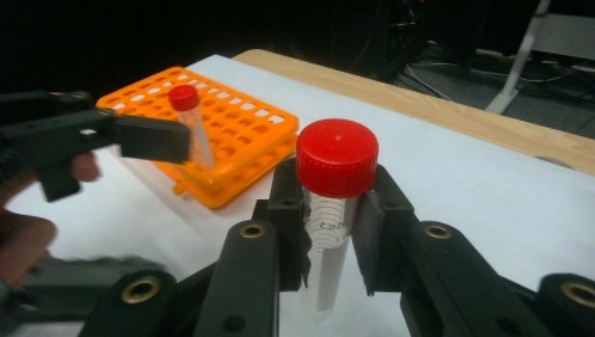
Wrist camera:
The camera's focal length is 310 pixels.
- What is the depth value of the point at x=375, y=56? A rough figure will do. Reply in plain English.
- From the lens, the point at x=375, y=56 is about 152 cm away.
- Is the point at x=249, y=55 nearer to the point the photo was taken from than the point at x=122, y=313?
- no
- What's the z-distance of the point at x=491, y=90 from the camera? A rough figure will do. Reply in plain English.
- The point at x=491, y=90 sits 156 cm from the camera.
